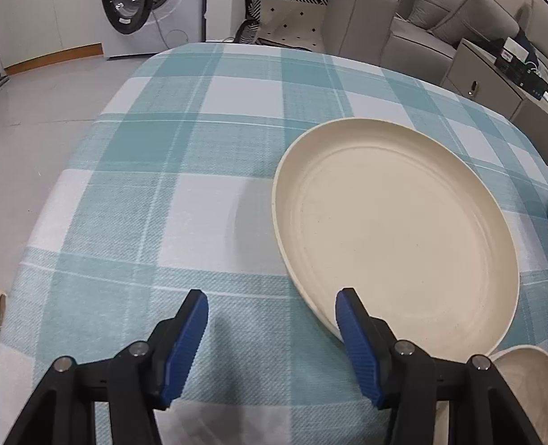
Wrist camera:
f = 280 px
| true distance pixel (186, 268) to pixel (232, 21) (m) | 1.461 |
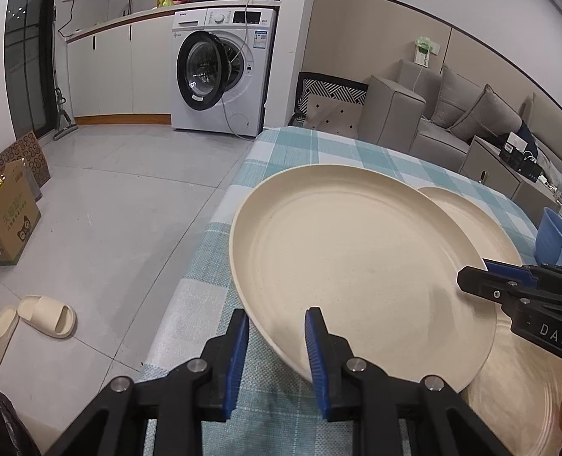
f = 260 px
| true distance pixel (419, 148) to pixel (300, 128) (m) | 0.990 |
